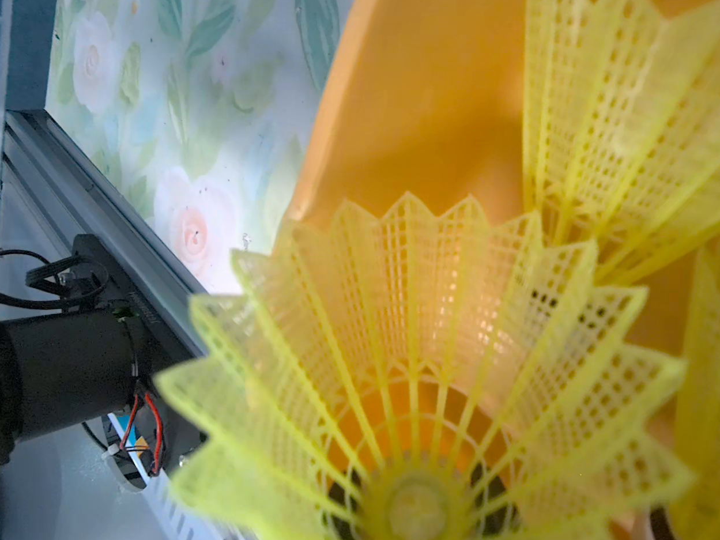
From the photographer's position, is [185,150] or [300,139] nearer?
[300,139]

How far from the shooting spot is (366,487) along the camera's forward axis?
0.079 meters

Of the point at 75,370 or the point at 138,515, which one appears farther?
the point at 138,515

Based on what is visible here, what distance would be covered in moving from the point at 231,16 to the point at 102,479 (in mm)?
333

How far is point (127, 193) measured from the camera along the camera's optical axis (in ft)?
0.943

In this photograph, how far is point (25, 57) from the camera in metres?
0.403

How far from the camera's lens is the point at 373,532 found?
0.076 m

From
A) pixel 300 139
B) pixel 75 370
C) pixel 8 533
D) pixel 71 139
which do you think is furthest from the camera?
pixel 8 533

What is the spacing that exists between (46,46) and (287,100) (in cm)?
36.8

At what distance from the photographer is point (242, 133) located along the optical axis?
0.207 m

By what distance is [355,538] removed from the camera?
2.94 inches

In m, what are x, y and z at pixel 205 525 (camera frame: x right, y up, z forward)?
(-0.090, -0.142, 0.247)

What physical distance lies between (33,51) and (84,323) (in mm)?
313

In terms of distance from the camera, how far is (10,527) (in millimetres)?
502

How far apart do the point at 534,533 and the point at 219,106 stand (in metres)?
0.223

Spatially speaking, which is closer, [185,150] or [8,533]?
[185,150]

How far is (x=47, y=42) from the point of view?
1.330ft

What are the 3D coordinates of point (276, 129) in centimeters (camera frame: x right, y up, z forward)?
(-3.9, 6.3, 19.1)

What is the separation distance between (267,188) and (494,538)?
0.168m

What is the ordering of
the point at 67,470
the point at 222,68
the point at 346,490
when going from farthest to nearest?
the point at 67,470 → the point at 222,68 → the point at 346,490

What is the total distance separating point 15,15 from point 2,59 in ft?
0.130

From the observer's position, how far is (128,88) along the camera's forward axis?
0.276m

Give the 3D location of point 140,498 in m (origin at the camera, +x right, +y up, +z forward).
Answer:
(-0.152, -0.150, 0.297)
